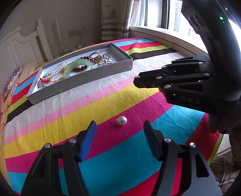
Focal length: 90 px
Along the viewing direction, how far away is the point at [149, 76]? Answer in a sentence. Answer: Measured from the camera, the point at [149, 76] is 5.0 inches away.
What depth would a depth sensor at the camera report for the point at [167, 91]? Answer in a sentence. Answer: The z-distance from the camera to the point at [167, 91] is 3.3 inches.
how far the point at [104, 121] from the point at [149, 76]
Answer in a sentence. Answer: Measured point to point, the point at [104, 121] and the point at [149, 76] are 3.9 inches apart.
